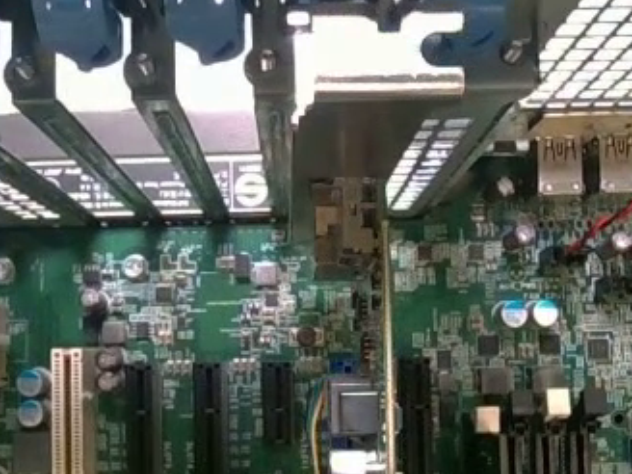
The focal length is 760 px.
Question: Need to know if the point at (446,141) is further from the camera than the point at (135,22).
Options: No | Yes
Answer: Yes

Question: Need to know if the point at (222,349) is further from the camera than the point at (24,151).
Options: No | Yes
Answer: Yes

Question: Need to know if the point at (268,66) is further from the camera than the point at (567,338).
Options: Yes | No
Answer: No

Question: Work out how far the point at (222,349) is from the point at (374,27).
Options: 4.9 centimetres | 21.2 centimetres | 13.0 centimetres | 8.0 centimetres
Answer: 13.0 centimetres

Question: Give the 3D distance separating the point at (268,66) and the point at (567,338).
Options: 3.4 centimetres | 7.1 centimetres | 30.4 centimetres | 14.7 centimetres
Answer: 14.7 centimetres

